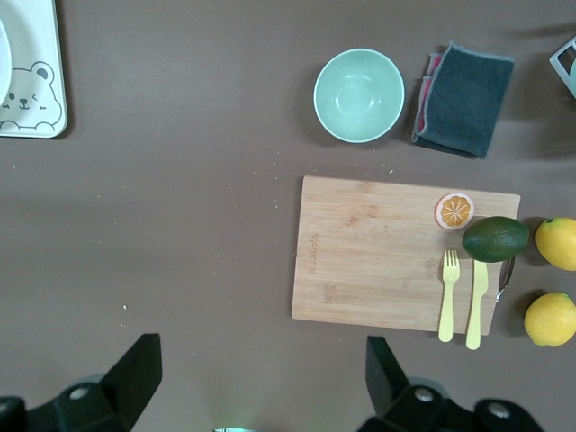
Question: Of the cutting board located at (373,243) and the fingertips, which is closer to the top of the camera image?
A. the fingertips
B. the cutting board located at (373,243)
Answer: B

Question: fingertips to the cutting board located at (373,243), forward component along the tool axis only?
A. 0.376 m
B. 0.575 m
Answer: A

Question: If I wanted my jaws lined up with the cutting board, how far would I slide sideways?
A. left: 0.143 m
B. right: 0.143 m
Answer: B

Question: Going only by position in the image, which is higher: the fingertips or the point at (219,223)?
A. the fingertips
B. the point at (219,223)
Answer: B

